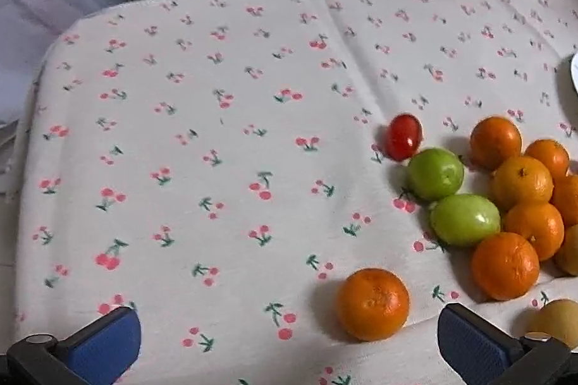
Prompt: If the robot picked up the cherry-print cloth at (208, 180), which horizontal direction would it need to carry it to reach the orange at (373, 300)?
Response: Right.

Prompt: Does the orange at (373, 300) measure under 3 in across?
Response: Yep.

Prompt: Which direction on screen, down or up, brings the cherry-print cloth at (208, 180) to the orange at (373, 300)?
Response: Down.

